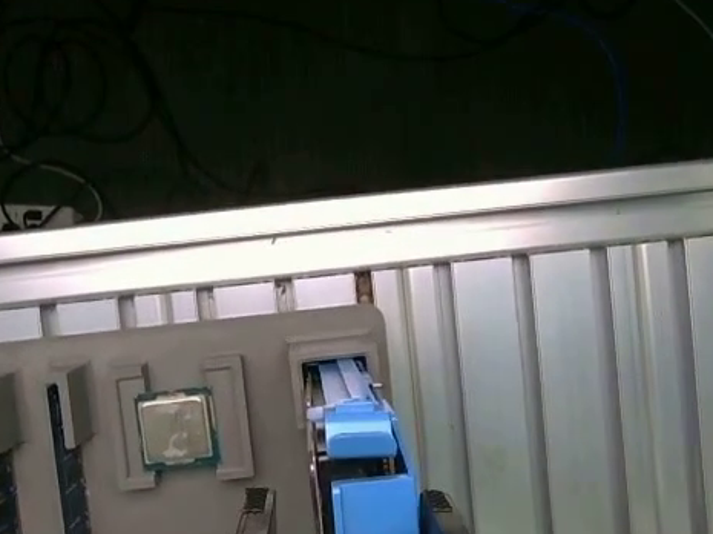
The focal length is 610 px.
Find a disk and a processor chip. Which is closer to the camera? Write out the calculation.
Disk: at (356, 442), depth ≈ 15.7 cm
Processor chip: at (175, 428), depth ≈ 28.7 cm
Comparison: 15.7 < 28.7
Answer: disk
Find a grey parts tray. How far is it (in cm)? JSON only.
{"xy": [281, 342], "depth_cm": 29.7}
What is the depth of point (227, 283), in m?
0.30
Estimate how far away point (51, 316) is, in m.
0.31
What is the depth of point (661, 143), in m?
1.14
